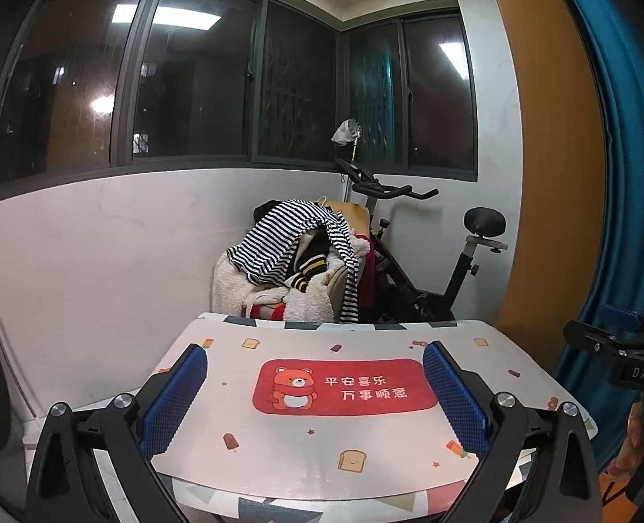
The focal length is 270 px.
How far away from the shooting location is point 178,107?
105.4 cm

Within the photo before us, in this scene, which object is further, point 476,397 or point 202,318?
point 202,318

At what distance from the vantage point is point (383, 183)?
1626 millimetres

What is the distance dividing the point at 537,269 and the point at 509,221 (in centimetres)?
62.3

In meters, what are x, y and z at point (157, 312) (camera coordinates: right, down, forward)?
(-0.758, 0.234, 1.053)

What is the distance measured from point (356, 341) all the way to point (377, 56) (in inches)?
82.87

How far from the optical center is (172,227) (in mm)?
1047

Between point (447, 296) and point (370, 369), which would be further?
point (447, 296)

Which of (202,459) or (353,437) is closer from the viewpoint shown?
(202,459)

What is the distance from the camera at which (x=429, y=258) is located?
1.51 m

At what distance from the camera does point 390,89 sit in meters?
1.66

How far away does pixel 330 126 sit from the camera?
1867mm

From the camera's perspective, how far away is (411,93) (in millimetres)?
1472

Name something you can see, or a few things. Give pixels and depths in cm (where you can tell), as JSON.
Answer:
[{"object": "teal curtain", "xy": [628, 130]}, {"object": "black exercise bike", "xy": [395, 267], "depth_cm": 138.0}, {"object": "table", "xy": [315, 457], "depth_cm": 34.8}, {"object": "orange wall strip", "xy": [545, 152]}, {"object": "red panel", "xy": [345, 386], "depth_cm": 53.0}]

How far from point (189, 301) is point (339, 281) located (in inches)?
29.26

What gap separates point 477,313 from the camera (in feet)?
4.36

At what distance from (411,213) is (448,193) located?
0.27m

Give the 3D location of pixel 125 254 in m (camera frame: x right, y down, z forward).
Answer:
(-0.821, -0.036, 0.901)
